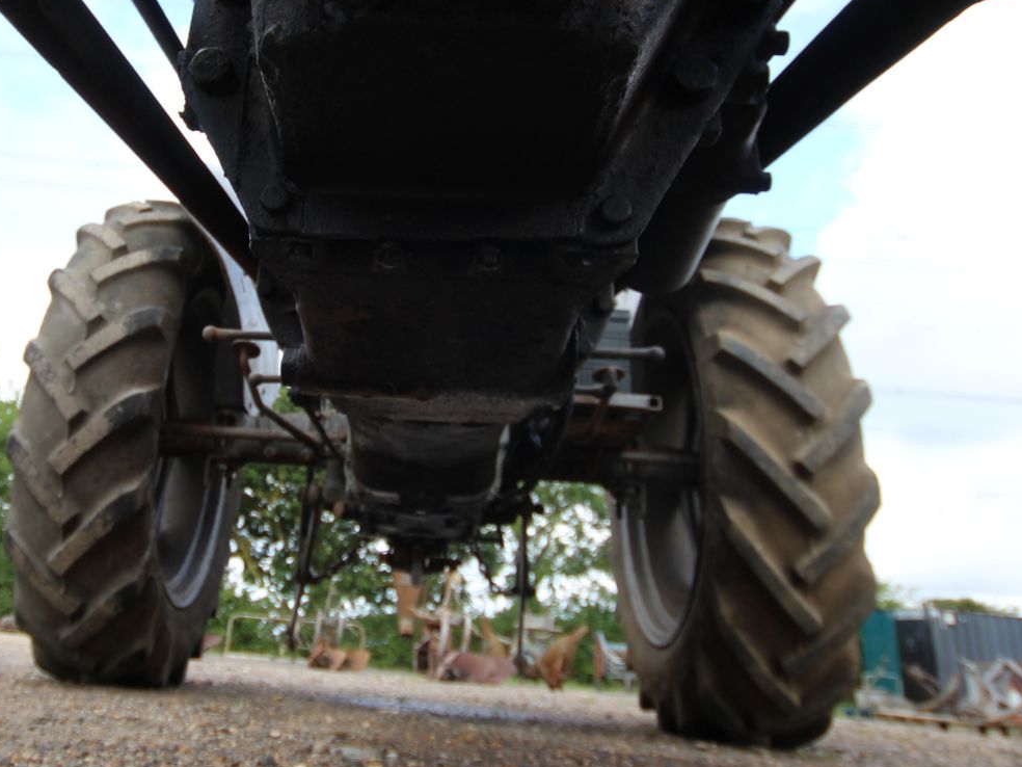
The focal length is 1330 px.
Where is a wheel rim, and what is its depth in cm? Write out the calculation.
Position in the image: (664, 509)
Opposite edges: (655, 644), (667, 314)
Apparent size = √((667 - 655)² + (644 - 314)²) = 330 px
Physical size ≈ 71.3 cm
Depth = focal length × physical size / apparent size = 1330 × 71.3 / 330 = 287.4 cm
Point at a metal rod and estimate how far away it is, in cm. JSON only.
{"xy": [77, 51], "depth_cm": 139.3}
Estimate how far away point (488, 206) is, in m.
1.31
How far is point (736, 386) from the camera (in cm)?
227.3
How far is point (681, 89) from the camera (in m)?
1.28
